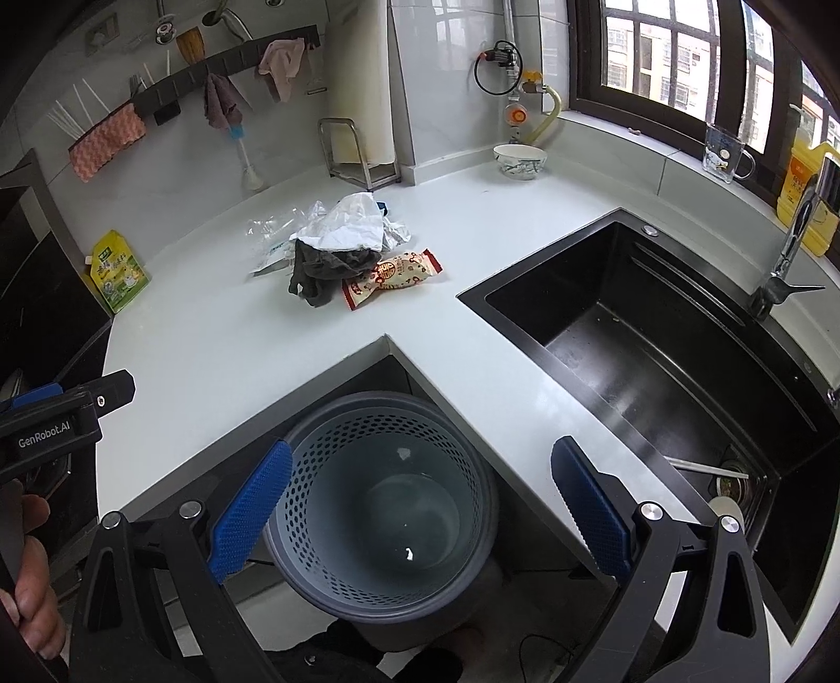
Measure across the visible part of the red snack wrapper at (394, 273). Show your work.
Physical size ≈ 12.0 cm
Opposite edges: (344, 294), (434, 257)
Size in the image = √((434 - 344)² + (294 - 257)²) = 97 px
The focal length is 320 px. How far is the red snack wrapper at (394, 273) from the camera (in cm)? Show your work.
Depth = focal length · physical size / size in the image = 320 · 12.0 / 97 = 39.6 cm
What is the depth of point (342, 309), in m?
0.39
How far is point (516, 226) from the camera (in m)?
0.47
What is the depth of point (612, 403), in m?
0.48
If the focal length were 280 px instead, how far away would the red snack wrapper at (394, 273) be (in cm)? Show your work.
Depth = focal length · physical size / size in the image = 280 · 12.0 / 97 = 34.6 cm
